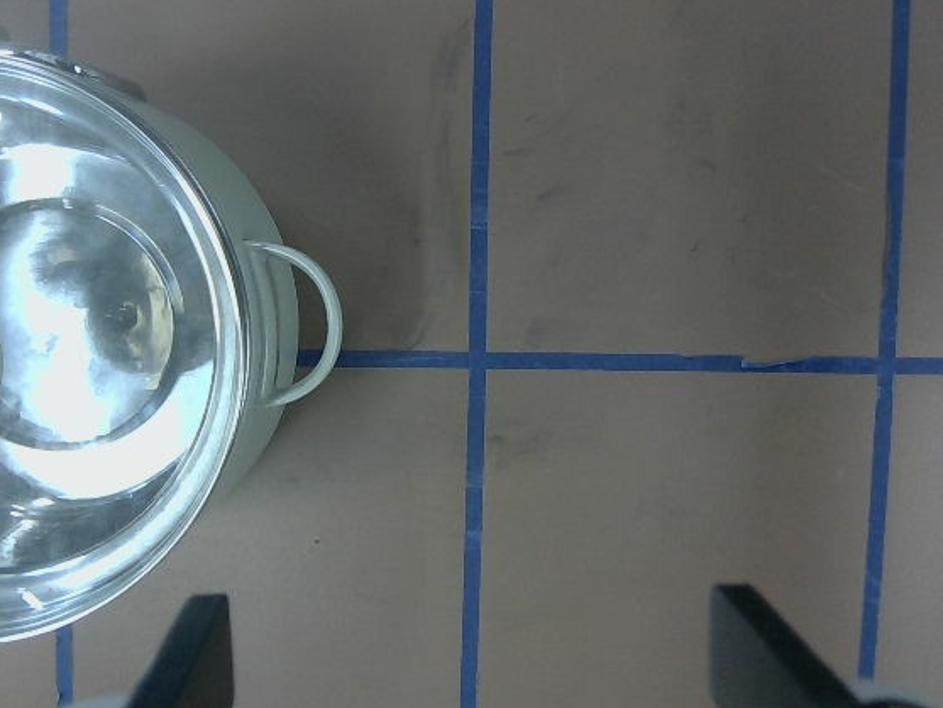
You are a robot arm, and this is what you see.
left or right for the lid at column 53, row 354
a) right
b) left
b) left
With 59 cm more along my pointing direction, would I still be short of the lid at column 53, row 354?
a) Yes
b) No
b) No
